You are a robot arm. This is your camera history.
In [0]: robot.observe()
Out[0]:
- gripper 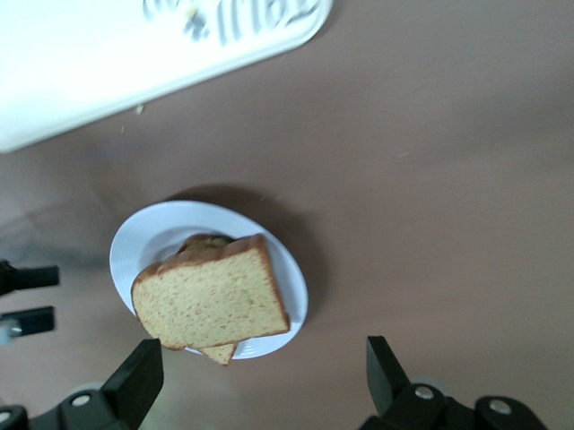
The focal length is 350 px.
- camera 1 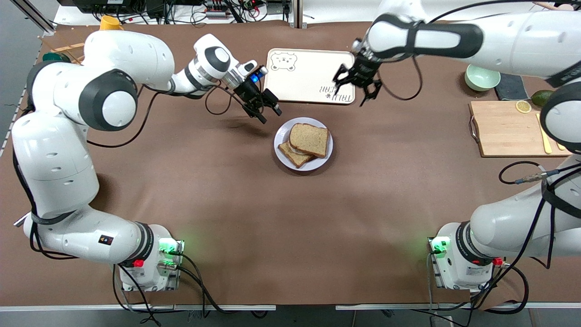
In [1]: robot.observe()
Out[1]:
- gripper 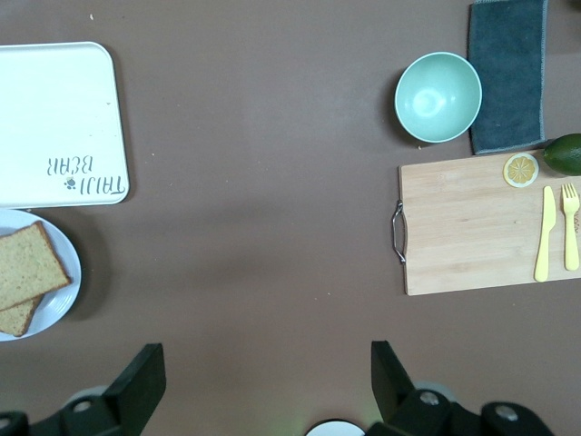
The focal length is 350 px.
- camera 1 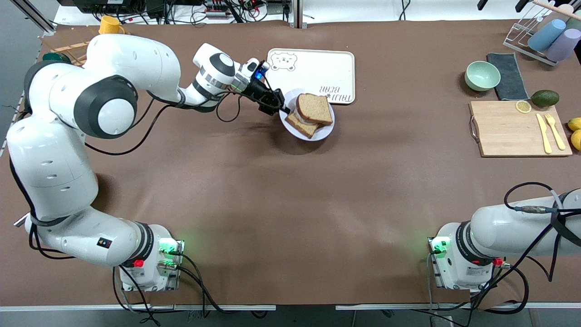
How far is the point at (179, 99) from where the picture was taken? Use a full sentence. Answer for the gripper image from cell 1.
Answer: From the lens, the point at (179, 99) is about 58.5 centimeters away.
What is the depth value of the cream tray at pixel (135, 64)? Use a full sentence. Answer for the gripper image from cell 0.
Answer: From the look of it, the cream tray at pixel (135, 64) is 28.9 centimeters from the camera.
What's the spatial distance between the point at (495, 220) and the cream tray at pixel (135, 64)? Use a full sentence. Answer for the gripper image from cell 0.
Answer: The Euclidean distance from the point at (495, 220) to the cream tray at pixel (135, 64) measures 33.7 centimeters.
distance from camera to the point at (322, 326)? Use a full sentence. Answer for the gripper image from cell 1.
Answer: From where the picture was taken, the point at (322, 326) is about 65.7 centimeters away.
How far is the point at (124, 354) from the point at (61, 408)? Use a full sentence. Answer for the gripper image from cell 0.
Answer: The segment joining the point at (124, 354) and the point at (61, 408) has a length of 44.7 centimeters.
